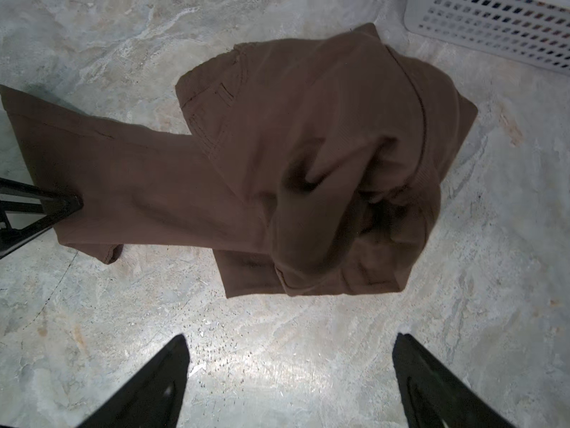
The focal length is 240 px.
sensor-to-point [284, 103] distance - 198 millimetres.
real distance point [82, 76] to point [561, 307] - 646 millimetres.
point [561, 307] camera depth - 269 millimetres.
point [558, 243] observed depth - 277 millimetres.
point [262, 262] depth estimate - 263 millimetres.
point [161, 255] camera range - 290 millimetres.
